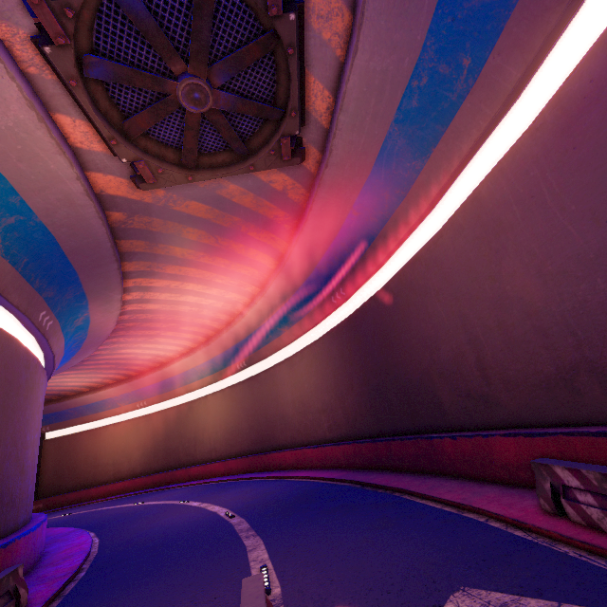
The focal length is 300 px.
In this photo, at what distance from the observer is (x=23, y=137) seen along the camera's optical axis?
25.4 feet

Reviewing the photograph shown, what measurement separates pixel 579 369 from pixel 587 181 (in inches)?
152

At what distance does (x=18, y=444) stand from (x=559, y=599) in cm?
1551

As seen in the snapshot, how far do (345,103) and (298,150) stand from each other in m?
2.10

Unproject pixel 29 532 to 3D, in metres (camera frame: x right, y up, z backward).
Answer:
(-9.33, -7.81, -10.35)

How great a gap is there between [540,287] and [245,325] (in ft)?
64.2

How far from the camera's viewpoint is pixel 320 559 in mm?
6551

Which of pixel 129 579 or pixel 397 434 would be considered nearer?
pixel 129 579

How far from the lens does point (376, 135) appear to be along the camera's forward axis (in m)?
9.59

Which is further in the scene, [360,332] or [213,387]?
[213,387]

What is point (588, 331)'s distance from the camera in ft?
20.6

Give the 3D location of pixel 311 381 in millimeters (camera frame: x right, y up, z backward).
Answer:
(546, -5301, -20562)

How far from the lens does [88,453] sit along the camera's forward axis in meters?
35.7

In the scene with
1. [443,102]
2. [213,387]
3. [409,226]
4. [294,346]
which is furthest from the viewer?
[213,387]

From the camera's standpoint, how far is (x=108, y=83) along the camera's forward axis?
7723 millimetres

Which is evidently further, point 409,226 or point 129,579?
point 409,226

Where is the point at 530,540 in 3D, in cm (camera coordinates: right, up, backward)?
(404, -421, -539)

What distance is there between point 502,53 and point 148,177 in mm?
9843

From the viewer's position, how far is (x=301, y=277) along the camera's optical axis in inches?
693

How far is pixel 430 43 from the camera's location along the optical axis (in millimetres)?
7238

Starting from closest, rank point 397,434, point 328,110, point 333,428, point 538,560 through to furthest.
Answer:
1. point 538,560
2. point 328,110
3. point 397,434
4. point 333,428

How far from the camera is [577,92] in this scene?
5754 millimetres

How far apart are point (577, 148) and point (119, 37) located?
33.1 ft
